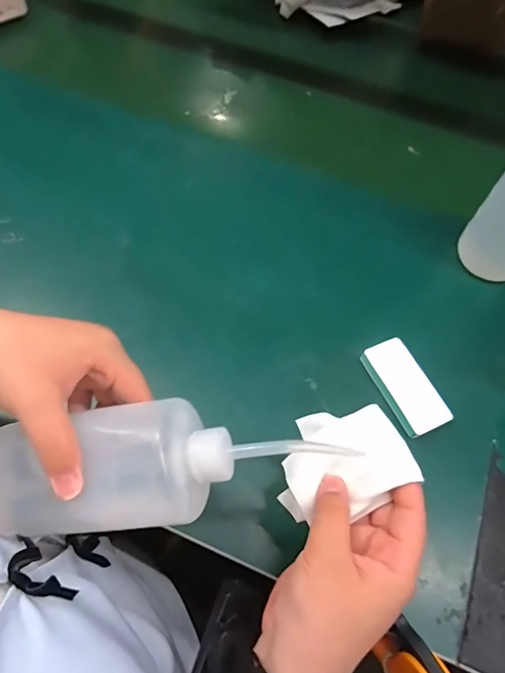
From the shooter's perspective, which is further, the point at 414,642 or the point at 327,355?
the point at 327,355

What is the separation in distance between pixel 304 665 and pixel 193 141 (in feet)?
1.889

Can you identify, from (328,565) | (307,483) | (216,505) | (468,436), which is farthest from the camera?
(468,436)

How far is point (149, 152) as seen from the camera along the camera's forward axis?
0.589 meters

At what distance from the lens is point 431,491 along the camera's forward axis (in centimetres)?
39.7

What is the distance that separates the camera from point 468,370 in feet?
1.508

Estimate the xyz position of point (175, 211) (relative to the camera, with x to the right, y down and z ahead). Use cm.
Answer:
(-9.2, -14.4, 53.8)

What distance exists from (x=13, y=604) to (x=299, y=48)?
32.60 inches

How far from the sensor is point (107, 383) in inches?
11.68

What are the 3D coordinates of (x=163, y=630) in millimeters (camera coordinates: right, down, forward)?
(-72, 238, 350)

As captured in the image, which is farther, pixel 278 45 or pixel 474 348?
pixel 278 45

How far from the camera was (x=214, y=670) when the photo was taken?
0.940 feet

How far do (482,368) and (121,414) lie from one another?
0.360 metres

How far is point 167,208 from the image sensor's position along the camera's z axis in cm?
53.9

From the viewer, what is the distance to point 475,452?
0.414m

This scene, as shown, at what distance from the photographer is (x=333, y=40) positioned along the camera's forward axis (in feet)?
2.444

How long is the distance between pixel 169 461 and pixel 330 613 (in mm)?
127

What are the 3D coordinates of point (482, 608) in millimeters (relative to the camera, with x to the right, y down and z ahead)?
(177, 212, 348)

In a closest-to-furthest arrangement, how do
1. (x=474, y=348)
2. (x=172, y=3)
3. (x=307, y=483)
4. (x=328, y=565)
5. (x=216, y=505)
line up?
(x=328, y=565) < (x=307, y=483) < (x=216, y=505) < (x=474, y=348) < (x=172, y=3)

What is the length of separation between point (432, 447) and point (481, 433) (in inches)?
1.89

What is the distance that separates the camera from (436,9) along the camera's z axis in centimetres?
69.8

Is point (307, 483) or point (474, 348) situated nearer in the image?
point (307, 483)

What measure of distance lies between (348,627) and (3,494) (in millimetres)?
229
